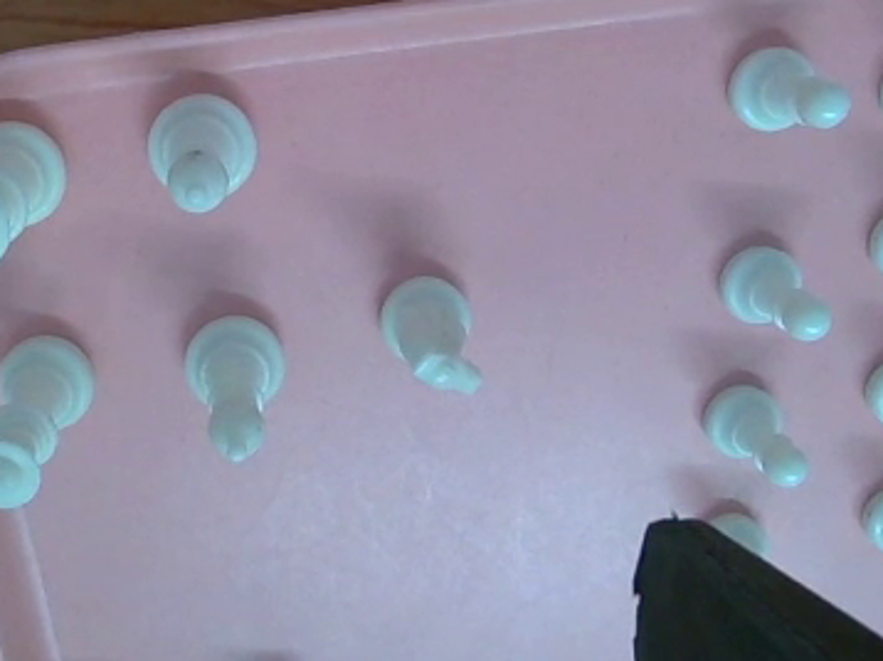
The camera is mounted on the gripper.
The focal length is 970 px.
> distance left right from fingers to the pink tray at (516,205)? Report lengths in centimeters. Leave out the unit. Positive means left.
-3.9
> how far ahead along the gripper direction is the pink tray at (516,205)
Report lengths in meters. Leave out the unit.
0.102
